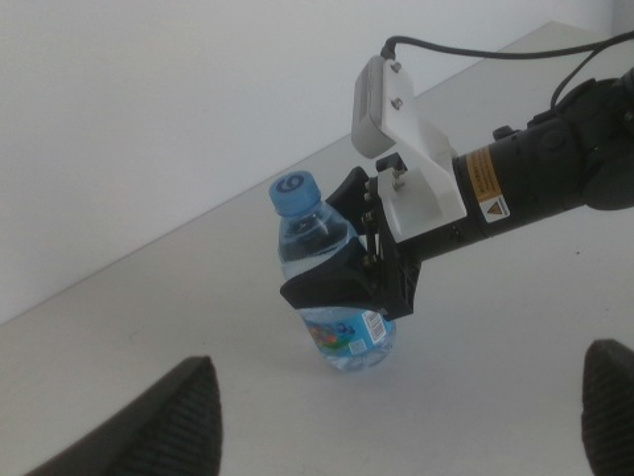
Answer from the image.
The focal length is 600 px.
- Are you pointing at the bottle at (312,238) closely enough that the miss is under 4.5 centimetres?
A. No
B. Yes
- A.
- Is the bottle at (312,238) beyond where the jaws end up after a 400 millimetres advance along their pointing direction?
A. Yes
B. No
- B.
